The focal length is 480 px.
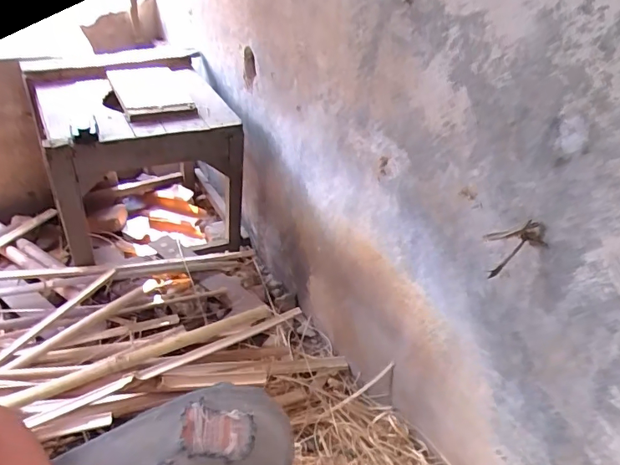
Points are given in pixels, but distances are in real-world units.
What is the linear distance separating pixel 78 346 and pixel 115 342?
76 millimetres

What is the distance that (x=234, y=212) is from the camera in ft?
4.39

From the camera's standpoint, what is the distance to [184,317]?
115.8 cm

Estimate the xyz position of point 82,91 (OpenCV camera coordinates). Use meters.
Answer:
(-0.572, -0.354, 1.203)

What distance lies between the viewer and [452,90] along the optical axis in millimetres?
629

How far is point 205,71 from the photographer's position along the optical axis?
1.42 m

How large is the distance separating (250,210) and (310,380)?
0.57 meters

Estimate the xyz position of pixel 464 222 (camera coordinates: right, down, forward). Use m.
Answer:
(0.216, -0.013, 0.670)

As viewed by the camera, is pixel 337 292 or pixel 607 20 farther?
pixel 337 292

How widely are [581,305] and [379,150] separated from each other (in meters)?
0.39

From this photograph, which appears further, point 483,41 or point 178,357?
point 178,357

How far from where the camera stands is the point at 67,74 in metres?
1.31

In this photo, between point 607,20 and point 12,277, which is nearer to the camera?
point 607,20

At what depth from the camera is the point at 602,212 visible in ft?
1.65

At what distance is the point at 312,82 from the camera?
0.96m

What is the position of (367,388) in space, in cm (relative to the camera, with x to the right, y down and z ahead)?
(11.7, 31.9, 98.0)

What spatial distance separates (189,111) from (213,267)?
41.2 cm

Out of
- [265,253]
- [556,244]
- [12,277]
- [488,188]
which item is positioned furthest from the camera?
[265,253]

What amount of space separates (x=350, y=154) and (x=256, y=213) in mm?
543

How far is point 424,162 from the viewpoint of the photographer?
0.71 meters

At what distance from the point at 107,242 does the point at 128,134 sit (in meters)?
0.41

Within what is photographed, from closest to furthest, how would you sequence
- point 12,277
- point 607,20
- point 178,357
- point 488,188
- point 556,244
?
point 607,20, point 556,244, point 488,188, point 178,357, point 12,277

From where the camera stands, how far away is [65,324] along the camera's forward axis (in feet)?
3.57
